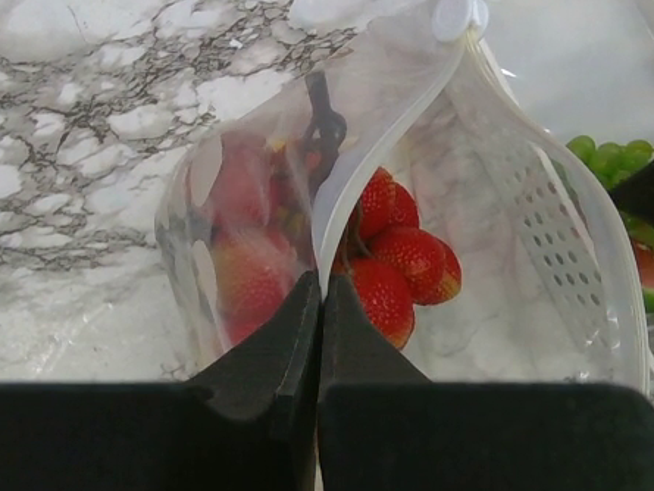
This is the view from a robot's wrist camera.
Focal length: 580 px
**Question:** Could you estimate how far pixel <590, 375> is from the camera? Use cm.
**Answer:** about 40.1 cm

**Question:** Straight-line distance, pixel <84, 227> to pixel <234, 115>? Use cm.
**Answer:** about 11.8 cm

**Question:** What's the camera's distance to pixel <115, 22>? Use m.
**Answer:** about 0.381 m

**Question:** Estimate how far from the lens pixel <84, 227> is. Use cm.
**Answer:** about 36.2 cm

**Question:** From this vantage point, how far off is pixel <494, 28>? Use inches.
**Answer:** about 16.6 in

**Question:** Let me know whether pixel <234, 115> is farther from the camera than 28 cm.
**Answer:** yes

